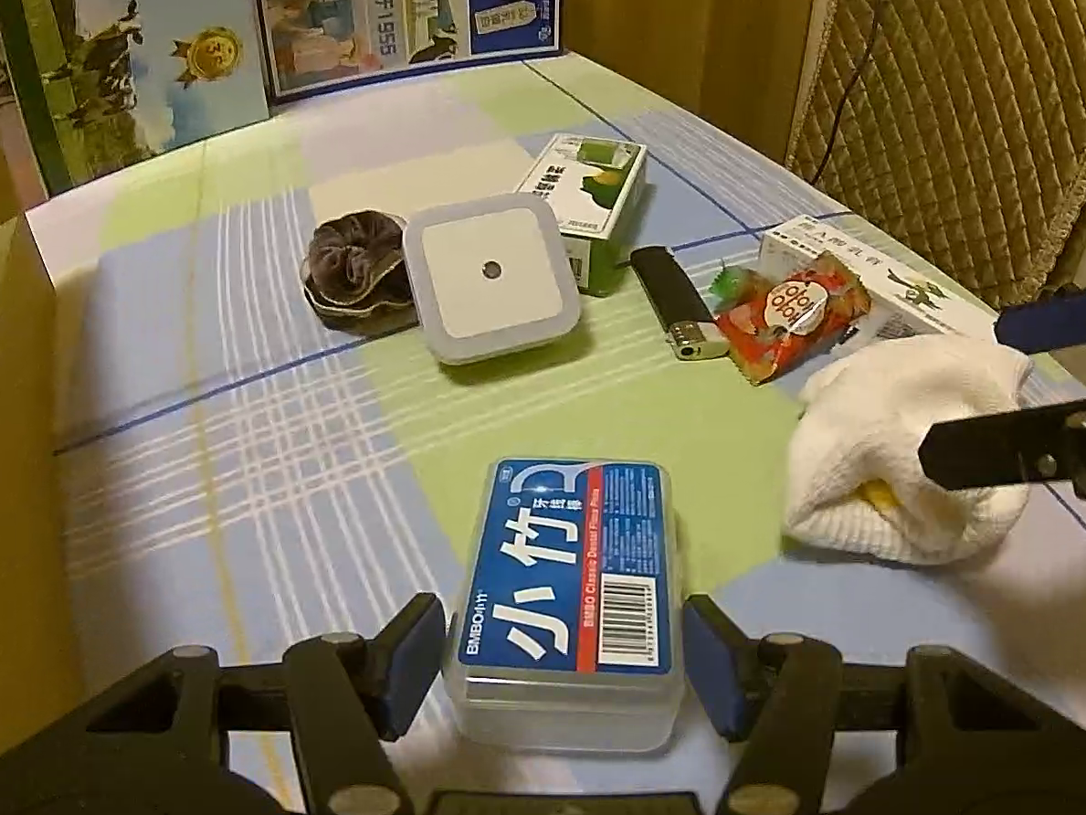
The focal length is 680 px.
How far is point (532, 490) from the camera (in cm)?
17.5
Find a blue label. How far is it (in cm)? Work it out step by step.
Location: (570, 578)
Edge pixels: (474, 566), (666, 566)
Size in the image = 666 − 474 = 192 px
Real size ≈ 4.5 cm
Distance from the camera = focal length × real size ÷ size in the image = 680 × 4.5 ÷ 192 = 15.9 cm
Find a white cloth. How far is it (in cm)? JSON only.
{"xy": [874, 405], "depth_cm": 19.5}
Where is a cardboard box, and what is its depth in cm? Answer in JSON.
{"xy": [590, 182], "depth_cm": 33.1}
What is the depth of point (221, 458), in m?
0.242
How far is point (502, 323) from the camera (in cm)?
26.2
